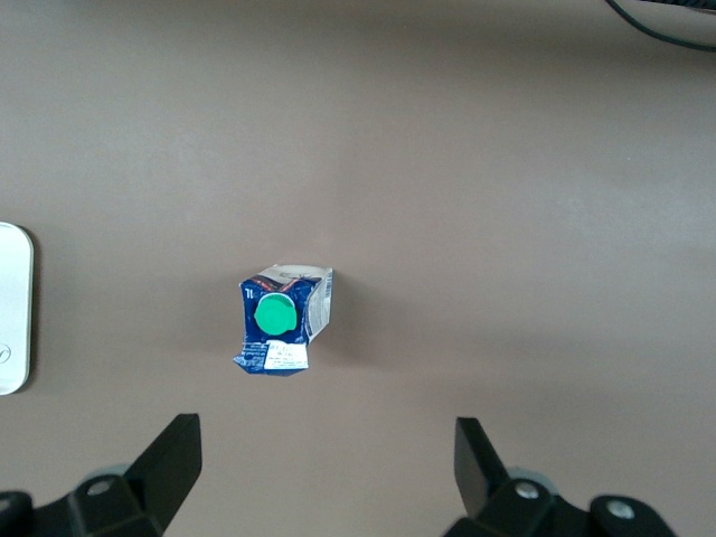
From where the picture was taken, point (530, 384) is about 55.3cm away.
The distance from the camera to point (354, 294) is 54.4cm.
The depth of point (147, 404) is 55.9cm.
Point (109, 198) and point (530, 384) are 58.2cm apart.
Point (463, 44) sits 51.7cm from the camera.
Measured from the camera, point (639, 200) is 53.2cm away.
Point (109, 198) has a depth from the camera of 53.5cm.
